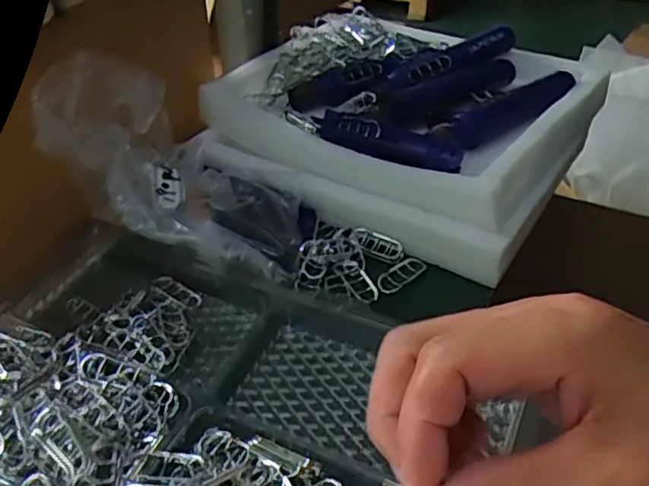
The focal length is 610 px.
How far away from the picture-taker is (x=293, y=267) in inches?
21.33

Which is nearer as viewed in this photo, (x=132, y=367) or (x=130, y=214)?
(x=132, y=367)

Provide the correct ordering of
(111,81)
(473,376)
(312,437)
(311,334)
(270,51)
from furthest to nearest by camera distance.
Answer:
1. (270,51)
2. (111,81)
3. (311,334)
4. (312,437)
5. (473,376)

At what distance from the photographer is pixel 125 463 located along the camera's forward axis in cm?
38.3

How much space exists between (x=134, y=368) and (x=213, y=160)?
0.271m

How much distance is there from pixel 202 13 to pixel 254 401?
1.441 feet

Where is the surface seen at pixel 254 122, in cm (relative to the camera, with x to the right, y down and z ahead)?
(-7.7, -13.3, 67.4)

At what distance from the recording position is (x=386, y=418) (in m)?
0.216

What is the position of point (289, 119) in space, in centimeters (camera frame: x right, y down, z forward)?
(-3.8, -13.2, 65.0)

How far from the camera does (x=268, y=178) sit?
604 millimetres

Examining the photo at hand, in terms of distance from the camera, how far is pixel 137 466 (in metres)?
0.379

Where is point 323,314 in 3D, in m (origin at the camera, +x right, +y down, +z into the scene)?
(-0.001, 0.058, 0.494)

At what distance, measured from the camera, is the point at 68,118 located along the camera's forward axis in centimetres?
49.0

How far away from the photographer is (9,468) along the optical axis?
36.9cm

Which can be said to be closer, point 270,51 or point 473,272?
point 473,272

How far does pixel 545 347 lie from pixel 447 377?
0.106 feet

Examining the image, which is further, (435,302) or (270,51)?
(270,51)

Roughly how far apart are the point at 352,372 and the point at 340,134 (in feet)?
0.852

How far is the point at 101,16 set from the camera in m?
0.552

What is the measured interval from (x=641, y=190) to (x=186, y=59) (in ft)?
2.865

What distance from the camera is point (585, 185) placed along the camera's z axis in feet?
3.814

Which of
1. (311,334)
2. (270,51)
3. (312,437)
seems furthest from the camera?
(270,51)

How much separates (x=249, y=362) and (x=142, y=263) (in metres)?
0.156
